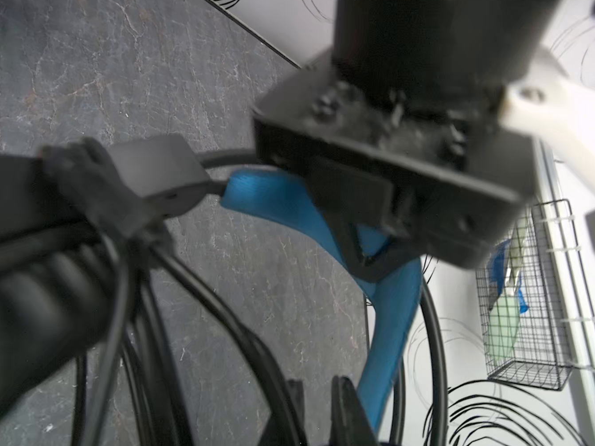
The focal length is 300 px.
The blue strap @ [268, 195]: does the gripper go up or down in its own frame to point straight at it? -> up
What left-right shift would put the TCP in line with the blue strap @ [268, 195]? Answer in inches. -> left 0.8
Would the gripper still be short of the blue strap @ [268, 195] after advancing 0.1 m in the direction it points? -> no
